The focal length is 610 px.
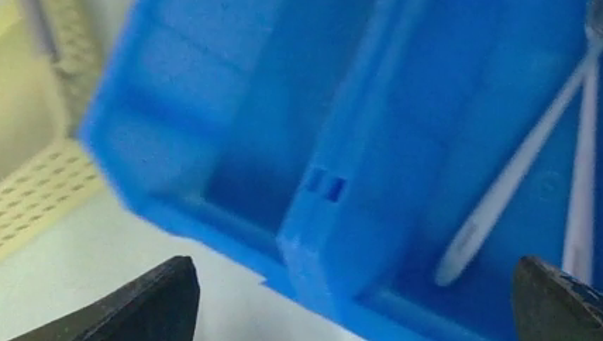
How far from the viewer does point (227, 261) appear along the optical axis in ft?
1.36

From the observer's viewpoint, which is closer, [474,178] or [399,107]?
[399,107]

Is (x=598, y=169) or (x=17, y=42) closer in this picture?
(x=598, y=169)

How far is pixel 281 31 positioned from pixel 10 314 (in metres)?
0.31

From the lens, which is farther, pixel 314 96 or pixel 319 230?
pixel 314 96

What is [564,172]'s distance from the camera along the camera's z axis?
1.057 ft

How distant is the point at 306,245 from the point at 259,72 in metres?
0.19

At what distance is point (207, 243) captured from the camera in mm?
356

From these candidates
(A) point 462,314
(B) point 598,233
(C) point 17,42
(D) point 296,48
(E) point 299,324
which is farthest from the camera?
(C) point 17,42

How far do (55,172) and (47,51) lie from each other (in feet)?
0.26

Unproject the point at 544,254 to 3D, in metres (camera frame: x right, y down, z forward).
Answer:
(0.133, 0.046, 0.318)

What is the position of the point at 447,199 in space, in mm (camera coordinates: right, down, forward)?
(86, 17, 350)

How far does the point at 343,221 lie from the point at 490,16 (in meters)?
0.15

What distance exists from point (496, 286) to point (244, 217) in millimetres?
171

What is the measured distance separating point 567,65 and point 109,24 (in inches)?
14.00

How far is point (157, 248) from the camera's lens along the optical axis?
44.3cm

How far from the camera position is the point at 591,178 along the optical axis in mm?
308

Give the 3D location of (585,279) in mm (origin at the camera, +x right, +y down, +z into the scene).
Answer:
(147, 57, 300)

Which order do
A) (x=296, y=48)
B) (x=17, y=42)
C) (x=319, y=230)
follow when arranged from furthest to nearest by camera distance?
(x=17, y=42), (x=296, y=48), (x=319, y=230)

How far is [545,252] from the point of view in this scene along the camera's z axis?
0.32m

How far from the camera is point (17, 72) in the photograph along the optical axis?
1.780 ft

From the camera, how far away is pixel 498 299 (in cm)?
32.6

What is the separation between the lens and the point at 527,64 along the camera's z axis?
344 millimetres
